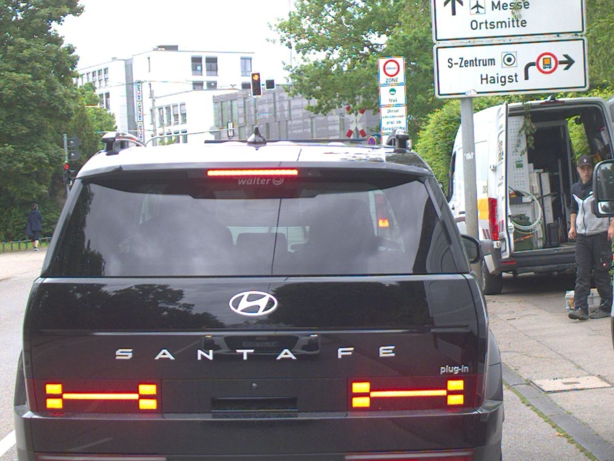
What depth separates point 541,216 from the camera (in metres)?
23.3

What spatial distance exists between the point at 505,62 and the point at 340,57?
40657 millimetres

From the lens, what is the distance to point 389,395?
6017 mm

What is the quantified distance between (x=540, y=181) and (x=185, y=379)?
17589 mm

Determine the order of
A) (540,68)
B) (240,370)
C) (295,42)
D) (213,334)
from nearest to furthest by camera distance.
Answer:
1. (213,334)
2. (240,370)
3. (540,68)
4. (295,42)

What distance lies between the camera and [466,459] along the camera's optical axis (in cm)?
607

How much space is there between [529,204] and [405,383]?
57.3 feet

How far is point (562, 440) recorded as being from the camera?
35.4 feet

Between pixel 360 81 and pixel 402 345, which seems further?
pixel 360 81

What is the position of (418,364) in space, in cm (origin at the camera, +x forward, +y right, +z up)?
(601, 38, -46)

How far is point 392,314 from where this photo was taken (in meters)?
6.05

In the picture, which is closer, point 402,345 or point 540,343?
point 402,345

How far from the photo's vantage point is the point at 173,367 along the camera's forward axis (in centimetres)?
598

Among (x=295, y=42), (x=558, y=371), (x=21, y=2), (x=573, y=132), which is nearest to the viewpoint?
(x=558, y=371)

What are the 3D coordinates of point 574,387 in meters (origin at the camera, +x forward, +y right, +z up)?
(13.26, 2.03, -1.19)

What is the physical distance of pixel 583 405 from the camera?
12.2m

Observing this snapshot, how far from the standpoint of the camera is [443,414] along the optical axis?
5.97 m

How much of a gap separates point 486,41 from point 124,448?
57.1 ft

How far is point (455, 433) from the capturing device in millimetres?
6034

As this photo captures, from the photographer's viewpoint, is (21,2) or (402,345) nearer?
(402,345)

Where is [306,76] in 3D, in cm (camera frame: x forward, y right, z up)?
(6432, -3, 565)

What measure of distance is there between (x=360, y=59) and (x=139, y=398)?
56168mm

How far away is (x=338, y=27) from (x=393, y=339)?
57.1 m
